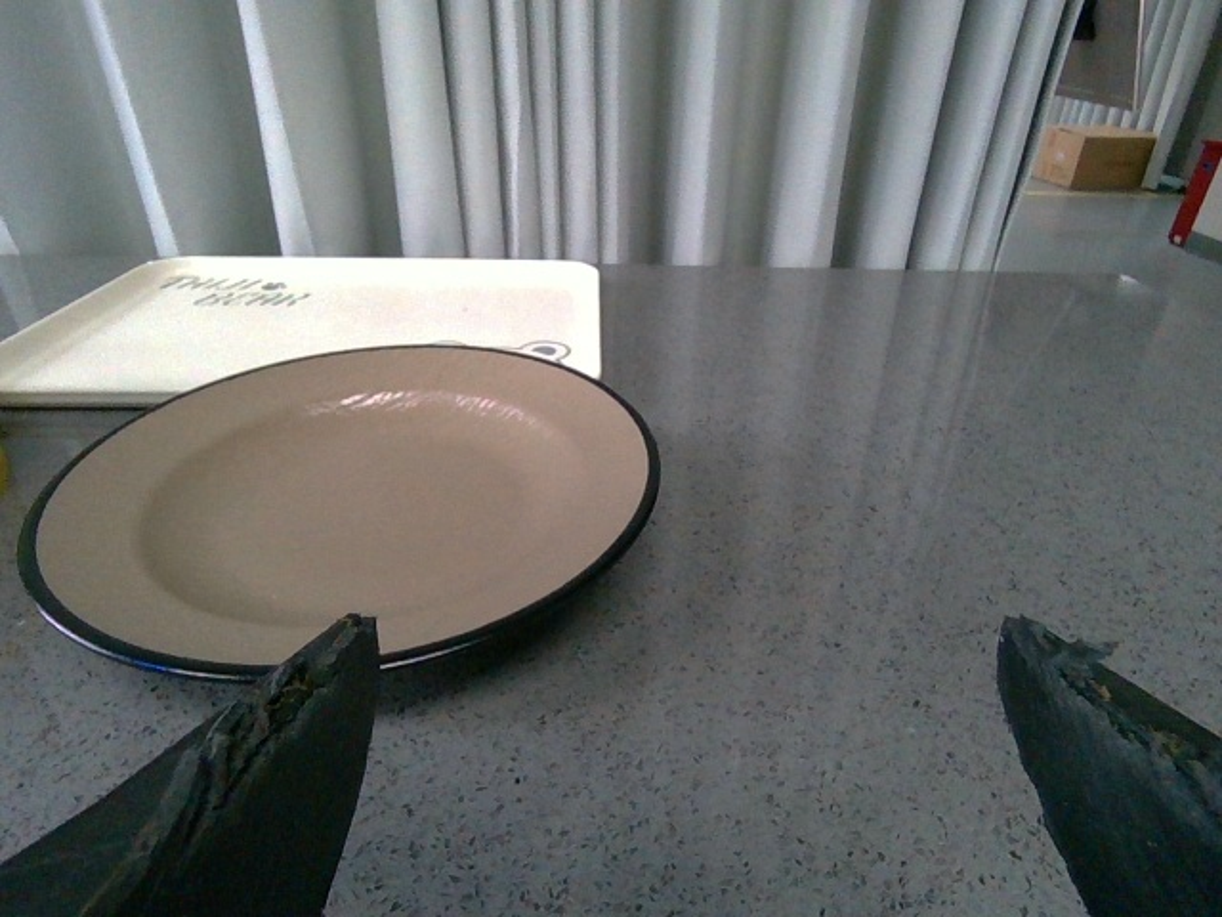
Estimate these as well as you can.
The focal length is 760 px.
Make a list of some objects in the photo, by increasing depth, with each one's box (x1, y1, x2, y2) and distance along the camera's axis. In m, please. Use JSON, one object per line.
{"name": "beige plate", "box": [19, 348, 659, 678], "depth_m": 0.331}
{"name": "white tray", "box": [0, 258, 601, 407], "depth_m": 0.549}
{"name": "white curtain", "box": [0, 0, 1077, 269], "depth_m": 0.692}

